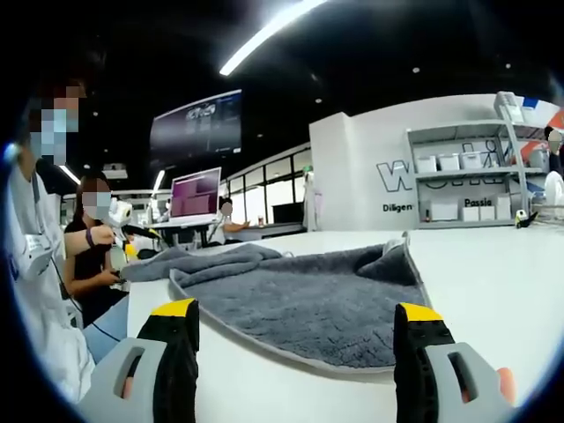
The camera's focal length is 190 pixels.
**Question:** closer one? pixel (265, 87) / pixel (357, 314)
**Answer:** Pixel (357, 314).

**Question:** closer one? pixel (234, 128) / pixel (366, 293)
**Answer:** Pixel (366, 293).

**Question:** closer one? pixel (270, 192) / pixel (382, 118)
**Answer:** Pixel (382, 118).

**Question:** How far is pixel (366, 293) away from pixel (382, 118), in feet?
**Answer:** Roughly 10.3 feet.

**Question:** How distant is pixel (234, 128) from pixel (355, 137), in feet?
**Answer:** Roughly 8.6 feet.

